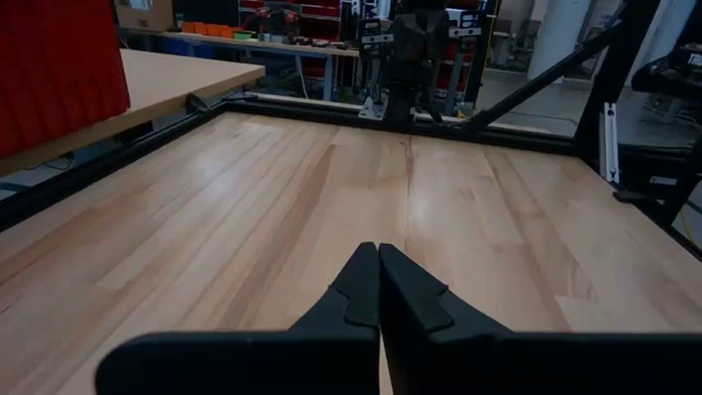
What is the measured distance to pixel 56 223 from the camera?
36.3 cm

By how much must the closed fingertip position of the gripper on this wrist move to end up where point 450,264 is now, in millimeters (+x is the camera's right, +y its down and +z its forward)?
(87, 46, 250)

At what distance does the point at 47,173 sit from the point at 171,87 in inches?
14.30

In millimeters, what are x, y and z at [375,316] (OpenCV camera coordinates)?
(4, 21, 64)

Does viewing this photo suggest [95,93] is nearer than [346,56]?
Yes

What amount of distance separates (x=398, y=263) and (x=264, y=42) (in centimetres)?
323.2

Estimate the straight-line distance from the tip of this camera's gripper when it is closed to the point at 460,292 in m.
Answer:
0.241

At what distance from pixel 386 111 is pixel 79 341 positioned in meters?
0.623

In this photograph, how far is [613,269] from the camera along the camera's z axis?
1.239 feet

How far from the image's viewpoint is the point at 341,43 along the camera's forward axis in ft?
10.273

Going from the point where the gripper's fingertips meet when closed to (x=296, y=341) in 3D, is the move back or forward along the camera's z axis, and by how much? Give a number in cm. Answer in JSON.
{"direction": "back", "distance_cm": 7.4}

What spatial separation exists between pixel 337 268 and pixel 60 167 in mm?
413

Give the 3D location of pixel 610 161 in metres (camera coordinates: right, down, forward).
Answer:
(0.450, -0.068, 0.617)

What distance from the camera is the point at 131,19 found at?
9.453 feet

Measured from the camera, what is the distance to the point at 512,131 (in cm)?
76.1

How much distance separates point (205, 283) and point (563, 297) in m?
0.326

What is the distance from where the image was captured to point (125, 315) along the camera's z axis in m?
0.268

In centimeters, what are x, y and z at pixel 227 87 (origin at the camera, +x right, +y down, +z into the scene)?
(-31.6, -28.4, 88.4)

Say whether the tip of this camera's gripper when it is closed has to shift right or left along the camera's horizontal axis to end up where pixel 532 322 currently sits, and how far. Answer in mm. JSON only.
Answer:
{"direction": "right", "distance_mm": 142}

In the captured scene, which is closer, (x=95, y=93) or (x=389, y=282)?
(x=389, y=282)

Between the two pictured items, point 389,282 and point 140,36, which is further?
point 140,36

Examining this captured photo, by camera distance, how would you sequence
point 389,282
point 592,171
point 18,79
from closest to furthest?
point 389,282 < point 18,79 < point 592,171

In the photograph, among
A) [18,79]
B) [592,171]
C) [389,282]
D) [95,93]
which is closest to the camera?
[389,282]

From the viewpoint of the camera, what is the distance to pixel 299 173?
516mm

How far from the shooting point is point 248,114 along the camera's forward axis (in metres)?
0.752

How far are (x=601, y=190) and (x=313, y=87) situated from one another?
3243 mm

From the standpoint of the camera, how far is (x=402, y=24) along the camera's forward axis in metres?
0.497
